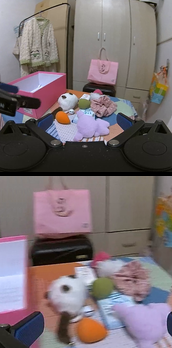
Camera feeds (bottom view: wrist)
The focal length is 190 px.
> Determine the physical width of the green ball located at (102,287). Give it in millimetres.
51mm
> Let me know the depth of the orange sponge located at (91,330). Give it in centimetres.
Somewhere near 29.5cm.
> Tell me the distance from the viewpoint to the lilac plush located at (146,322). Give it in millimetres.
It's about 301mm away.
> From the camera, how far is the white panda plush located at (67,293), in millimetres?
337mm, roughly.
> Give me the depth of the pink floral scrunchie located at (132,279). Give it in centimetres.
It's 40.3cm away.
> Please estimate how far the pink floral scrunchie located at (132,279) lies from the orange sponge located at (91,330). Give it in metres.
Looks like 0.154m.
